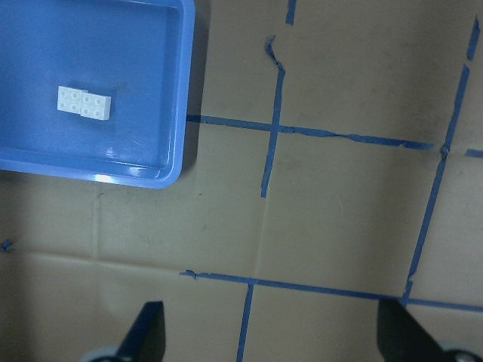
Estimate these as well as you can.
I want to know how far the block at pixel (94, 105) is from the camera. Round it.
47 cm
What would it take, sideways and vertically, for the arm to point at the blue tray at pixel (119, 49)? Round it.
left by 18 cm / up by 20 cm
What lateral correction lines the TCP up with the block at pixel (94, 105)? Round it.
left by 21 cm
